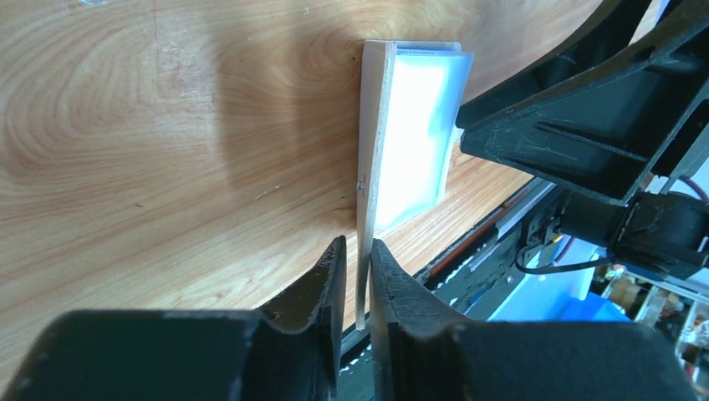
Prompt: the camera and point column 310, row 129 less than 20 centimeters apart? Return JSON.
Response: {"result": true}

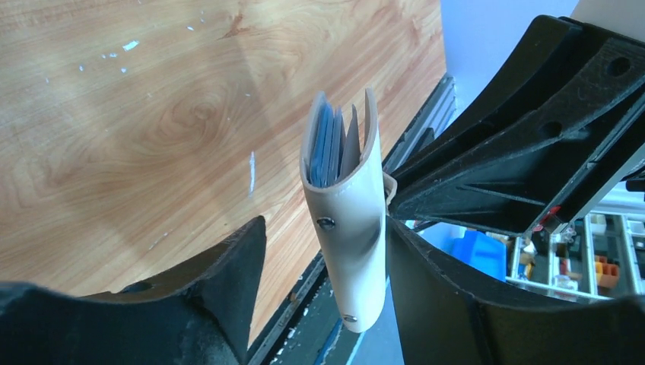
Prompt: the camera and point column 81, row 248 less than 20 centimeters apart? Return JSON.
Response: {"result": true}

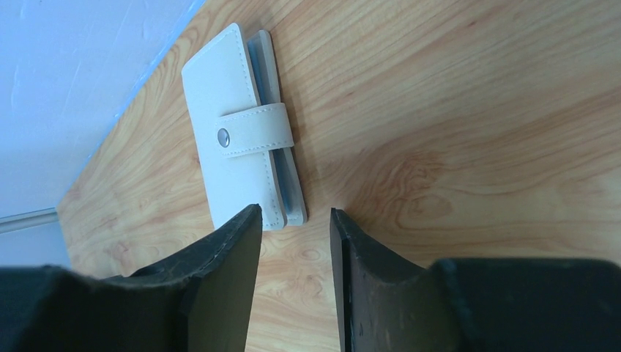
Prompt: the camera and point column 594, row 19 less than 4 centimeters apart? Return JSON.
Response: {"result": false}

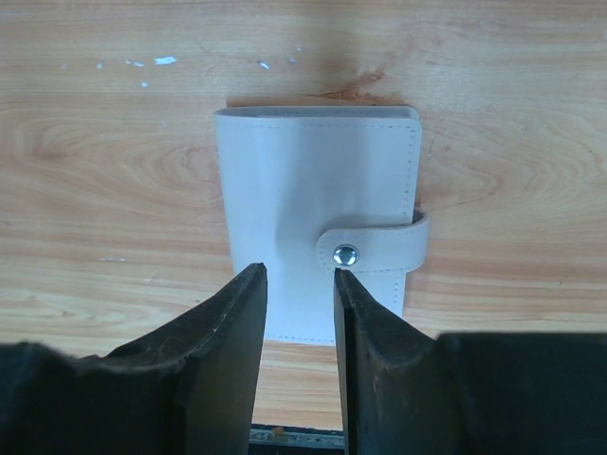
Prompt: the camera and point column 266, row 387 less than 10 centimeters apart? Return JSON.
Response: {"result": false}

